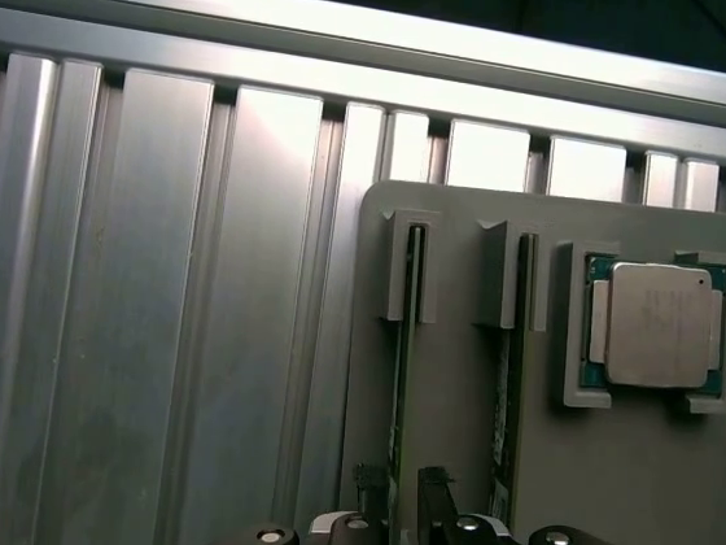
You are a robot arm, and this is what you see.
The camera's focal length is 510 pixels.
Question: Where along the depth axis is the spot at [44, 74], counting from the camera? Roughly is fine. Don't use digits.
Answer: Eighteen centimetres

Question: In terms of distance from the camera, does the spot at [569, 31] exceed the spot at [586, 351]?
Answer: Yes

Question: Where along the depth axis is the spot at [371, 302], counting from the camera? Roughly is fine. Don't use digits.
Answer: Eighteen centimetres

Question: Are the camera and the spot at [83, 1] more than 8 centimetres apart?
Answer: Yes

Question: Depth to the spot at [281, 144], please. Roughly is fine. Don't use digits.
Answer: Nineteen centimetres

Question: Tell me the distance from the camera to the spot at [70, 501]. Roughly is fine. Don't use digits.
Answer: Eighteen centimetres

